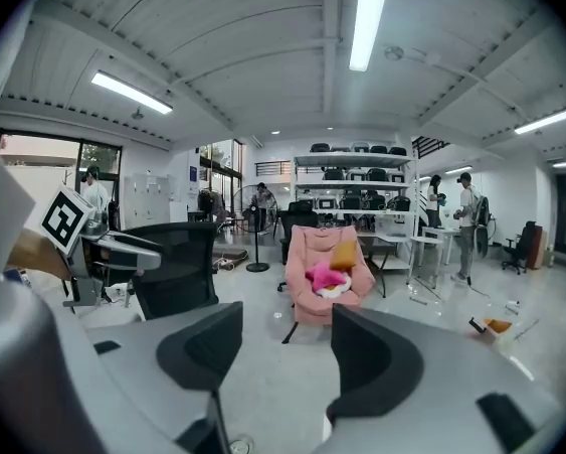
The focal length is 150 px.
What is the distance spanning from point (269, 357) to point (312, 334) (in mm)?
418

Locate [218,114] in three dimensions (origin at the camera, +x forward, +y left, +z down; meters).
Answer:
(2.389, 1.225, -2.142)

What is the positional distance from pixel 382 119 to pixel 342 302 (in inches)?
129.12

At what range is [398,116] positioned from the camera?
214.8cm

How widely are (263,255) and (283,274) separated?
3.018 feet

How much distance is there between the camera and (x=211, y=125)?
2818mm

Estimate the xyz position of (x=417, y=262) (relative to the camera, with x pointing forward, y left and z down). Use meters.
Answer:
(2.409, -2.717, 0.702)

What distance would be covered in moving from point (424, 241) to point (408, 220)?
23.08 inches

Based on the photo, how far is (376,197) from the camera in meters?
2.145

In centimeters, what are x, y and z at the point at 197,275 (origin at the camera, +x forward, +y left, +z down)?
(88.4, 55.4, 31.1)

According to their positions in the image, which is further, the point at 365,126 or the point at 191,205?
the point at 191,205

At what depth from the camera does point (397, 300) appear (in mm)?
1146

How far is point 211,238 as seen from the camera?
0.855 m

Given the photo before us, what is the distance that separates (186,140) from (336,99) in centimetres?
357.4

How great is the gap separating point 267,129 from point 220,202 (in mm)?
3290

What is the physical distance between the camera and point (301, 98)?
2.134m

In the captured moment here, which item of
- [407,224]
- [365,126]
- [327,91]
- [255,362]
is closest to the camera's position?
[255,362]

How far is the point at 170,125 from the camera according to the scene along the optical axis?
2488 mm

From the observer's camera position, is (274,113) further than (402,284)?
Yes

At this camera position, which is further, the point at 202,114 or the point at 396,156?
the point at 202,114

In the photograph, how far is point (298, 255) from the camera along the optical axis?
136.0 centimetres

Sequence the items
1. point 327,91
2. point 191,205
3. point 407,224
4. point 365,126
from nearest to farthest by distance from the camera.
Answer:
point 327,91 < point 407,224 < point 365,126 < point 191,205

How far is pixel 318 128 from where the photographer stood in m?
2.725
